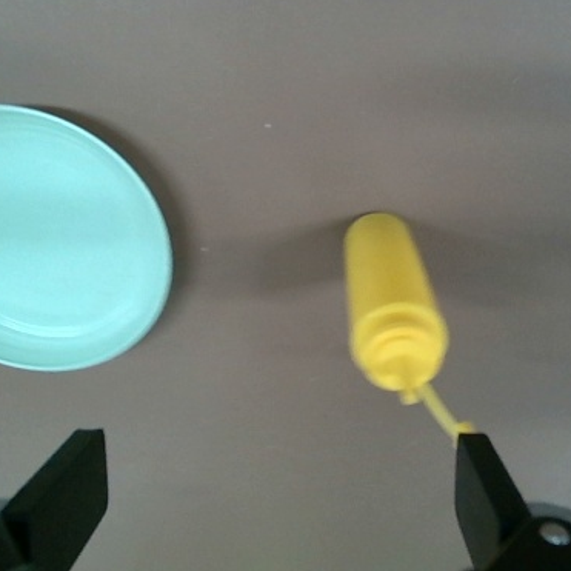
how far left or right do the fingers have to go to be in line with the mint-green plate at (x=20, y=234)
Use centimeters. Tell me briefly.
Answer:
From here, 20 centimetres to the left.
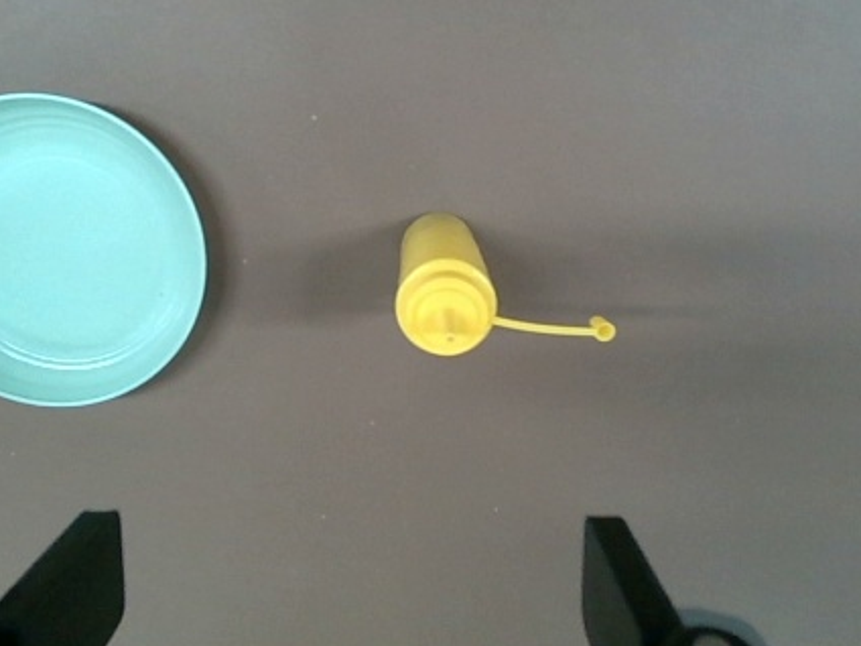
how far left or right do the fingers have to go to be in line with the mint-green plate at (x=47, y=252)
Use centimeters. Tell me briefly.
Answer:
From here, 22 centimetres to the left.
